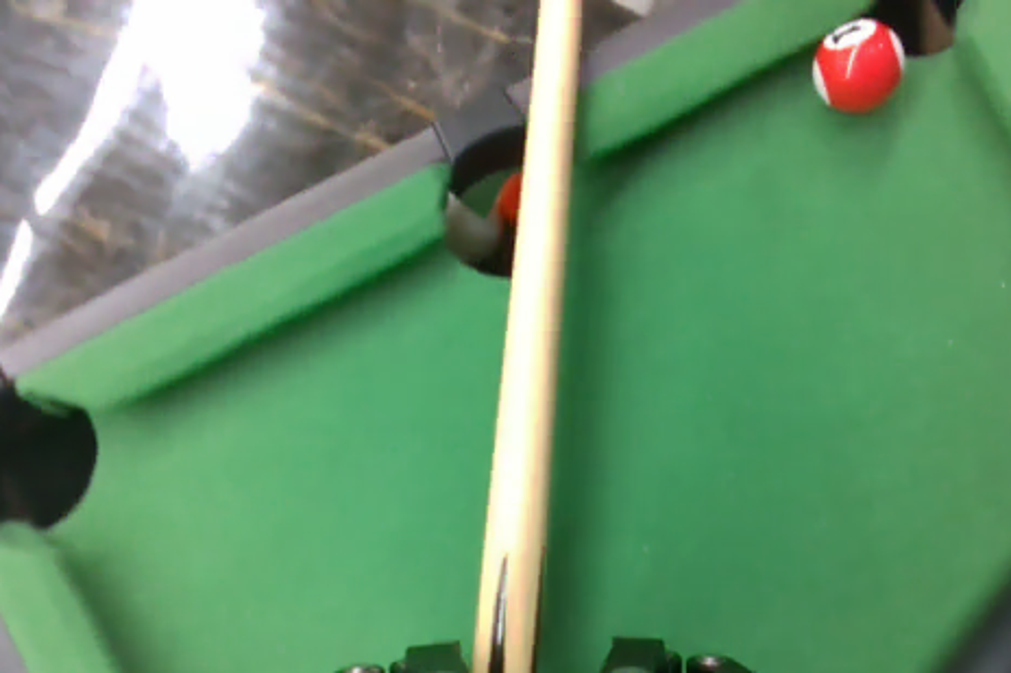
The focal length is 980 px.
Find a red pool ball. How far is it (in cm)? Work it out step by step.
Location: (859, 62)
Edges: (813, 66), (903, 66)
Apparent size = 903 − 813 = 90 px
True size ≈ 2.5 cm
Distance = focal length × true size / apparent size = 980 × 2.5 / 90 = 27.2 cm
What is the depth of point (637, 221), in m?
0.290
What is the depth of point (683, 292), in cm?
28.9
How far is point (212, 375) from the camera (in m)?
0.273
